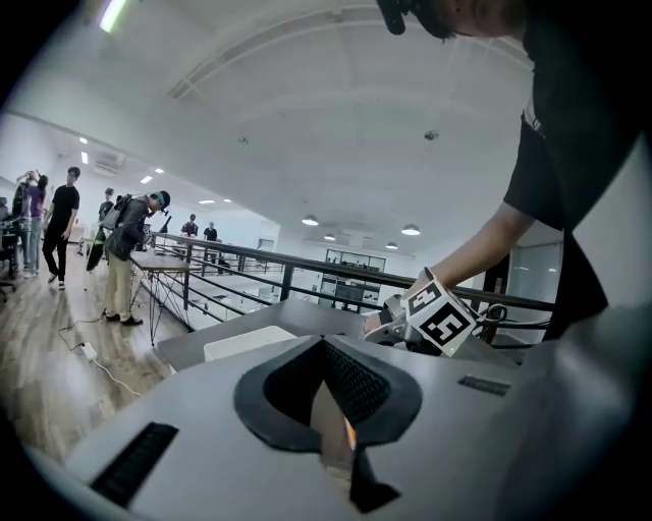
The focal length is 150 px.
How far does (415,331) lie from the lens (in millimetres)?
190

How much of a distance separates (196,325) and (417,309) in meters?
2.056

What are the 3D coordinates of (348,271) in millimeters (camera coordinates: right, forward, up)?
(172, 1046, -69)

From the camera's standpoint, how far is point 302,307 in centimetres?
87.8

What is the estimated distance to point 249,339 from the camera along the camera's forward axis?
35.8 centimetres

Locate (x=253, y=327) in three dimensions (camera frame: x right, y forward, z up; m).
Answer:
(-0.267, 0.527, -0.250)

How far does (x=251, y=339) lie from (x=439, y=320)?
41.8 cm

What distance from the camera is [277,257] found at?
1166 millimetres

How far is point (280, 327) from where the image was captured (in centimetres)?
58.3

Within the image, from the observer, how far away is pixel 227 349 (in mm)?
310

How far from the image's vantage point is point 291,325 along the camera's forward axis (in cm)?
62.4

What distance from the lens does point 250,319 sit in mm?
581

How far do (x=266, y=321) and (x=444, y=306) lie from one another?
0.628 m

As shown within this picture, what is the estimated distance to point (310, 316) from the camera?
762 millimetres

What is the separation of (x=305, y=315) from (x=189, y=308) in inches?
74.54

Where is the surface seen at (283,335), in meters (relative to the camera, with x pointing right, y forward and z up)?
(-0.114, 0.409, -0.213)

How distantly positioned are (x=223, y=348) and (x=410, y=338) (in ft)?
1.289
